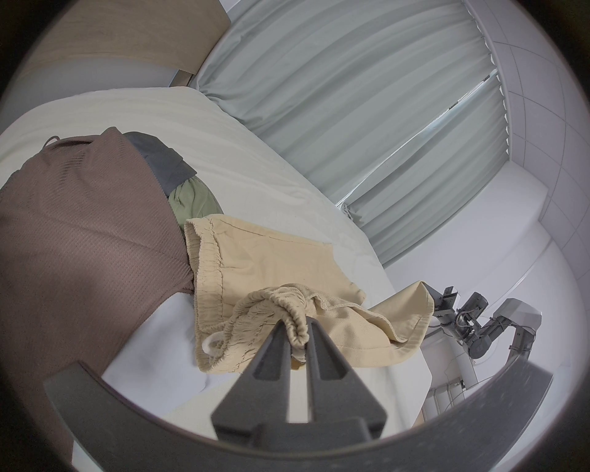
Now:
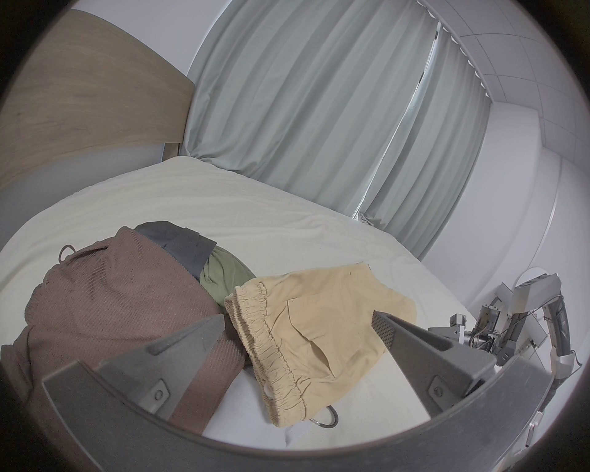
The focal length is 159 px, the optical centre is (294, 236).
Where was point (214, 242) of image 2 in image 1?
[194, 171]
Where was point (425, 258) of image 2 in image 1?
[388, 268]
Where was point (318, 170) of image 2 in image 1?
[320, 148]
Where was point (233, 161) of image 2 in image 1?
[240, 109]
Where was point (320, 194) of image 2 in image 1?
[313, 171]
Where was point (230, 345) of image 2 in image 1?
[177, 264]
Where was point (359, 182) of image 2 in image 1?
[354, 174]
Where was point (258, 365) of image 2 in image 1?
[198, 289]
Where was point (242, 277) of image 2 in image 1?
[211, 210]
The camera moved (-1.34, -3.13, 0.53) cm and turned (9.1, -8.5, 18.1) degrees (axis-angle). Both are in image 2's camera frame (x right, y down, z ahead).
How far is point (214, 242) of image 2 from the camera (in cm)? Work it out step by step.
Same point in image 1: (194, 171)
Lens distortion: too large to triangulate
Depth by eye ≈ 28.0 cm
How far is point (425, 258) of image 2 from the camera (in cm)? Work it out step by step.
Same point in image 1: (388, 268)
Lens distortion: too large to triangulate
Depth by eye ≈ 175.8 cm
